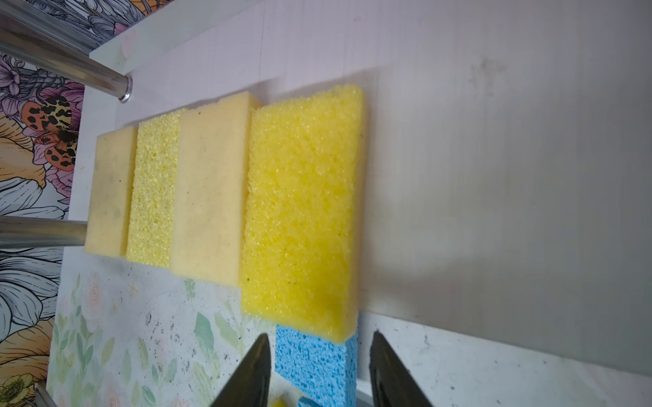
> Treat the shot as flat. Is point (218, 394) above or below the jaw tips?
below
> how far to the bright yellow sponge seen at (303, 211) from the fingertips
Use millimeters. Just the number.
58
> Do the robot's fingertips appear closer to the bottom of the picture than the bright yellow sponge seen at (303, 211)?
yes
